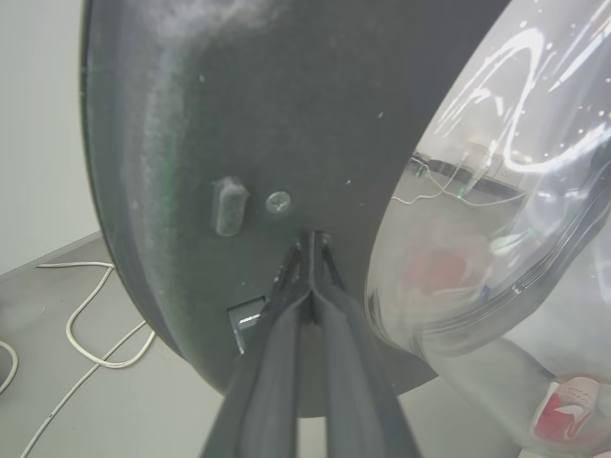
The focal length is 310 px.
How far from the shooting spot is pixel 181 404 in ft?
1.874

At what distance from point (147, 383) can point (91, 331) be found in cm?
19.5

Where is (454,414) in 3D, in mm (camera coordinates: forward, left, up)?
(535, -262, -327)

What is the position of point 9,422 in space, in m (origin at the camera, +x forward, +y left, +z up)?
(0.545, 0.509, -0.333)

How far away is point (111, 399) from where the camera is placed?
578 mm

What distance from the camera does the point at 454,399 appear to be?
556mm

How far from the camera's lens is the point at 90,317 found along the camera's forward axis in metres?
0.713

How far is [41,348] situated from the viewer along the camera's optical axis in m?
0.657

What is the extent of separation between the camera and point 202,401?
1.881 ft

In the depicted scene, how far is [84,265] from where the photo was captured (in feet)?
2.750

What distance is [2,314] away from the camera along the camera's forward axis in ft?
2.390

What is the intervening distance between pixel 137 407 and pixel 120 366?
9.7cm

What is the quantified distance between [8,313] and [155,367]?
40.7cm

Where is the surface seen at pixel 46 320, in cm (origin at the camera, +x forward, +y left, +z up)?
(70.9, 56.8, -20.2)

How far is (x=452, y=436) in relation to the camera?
0.510m
